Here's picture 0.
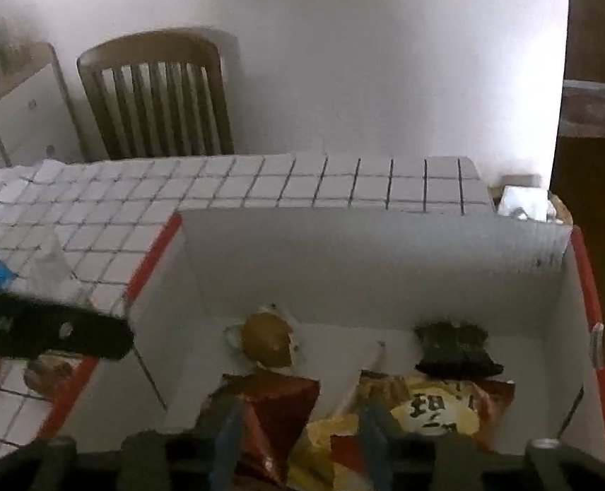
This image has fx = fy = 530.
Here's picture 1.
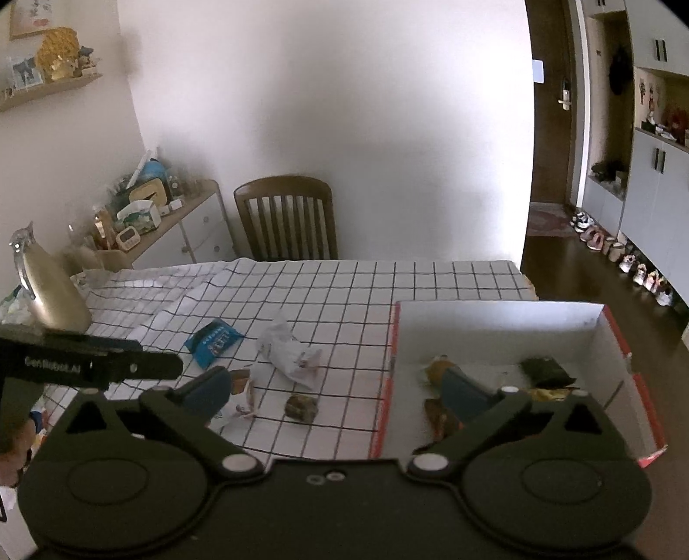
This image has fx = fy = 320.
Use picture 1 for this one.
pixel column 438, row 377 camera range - 38.4 centimetres
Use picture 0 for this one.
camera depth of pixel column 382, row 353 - 38.9 centimetres
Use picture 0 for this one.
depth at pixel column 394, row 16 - 112.0 centimetres
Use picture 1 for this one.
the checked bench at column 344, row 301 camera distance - 57.5 centimetres
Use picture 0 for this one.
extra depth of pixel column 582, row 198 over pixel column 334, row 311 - 141.0 centimetres
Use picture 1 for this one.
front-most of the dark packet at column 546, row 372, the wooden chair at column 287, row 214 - the dark packet
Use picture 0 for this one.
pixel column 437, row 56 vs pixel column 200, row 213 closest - pixel column 200, row 213
